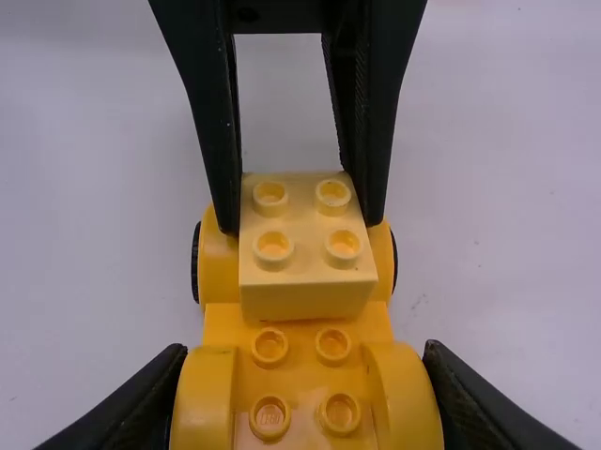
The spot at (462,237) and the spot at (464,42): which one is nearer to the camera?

The spot at (462,237)

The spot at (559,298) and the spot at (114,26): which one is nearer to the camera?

The spot at (559,298)

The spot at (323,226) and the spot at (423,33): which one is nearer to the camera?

The spot at (323,226)

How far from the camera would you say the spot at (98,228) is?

142 millimetres

